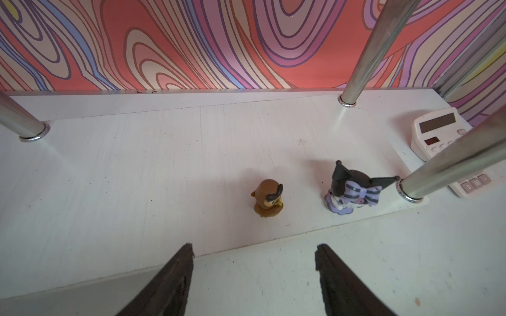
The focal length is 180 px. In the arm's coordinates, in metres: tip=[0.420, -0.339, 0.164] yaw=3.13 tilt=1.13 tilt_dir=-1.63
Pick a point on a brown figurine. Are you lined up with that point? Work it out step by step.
Brown figurine: pixel (267, 192)
Spot straight below the gripper: (240, 280)
Offset right in the image ≈ 0.016 m
Offset up in the image ≈ 0.055 m
Image right, in the arm's axes = (cos(yaw), sin(yaw)) = (cos(3.13), sin(3.13)) = (-1.000, 0.012)
Image up, in the arm's axes = (-sin(yaw), cos(yaw)) = (-0.012, -1.000)
Move = offset right * image right + offset up * image up = 0.016 * (-1.000, 0.012) + 0.055 * (-0.012, -1.000) = (-0.017, -0.055) m
Target = tip + move = (0.420, -0.339) + (-0.017, -0.055) = (0.403, -0.394) m
Distance to move = sqrt((-0.017)^2 + (-0.055)^2) = 0.058 m
Lined up (within 0.02 m)? 0.058 >= 0.02, so no
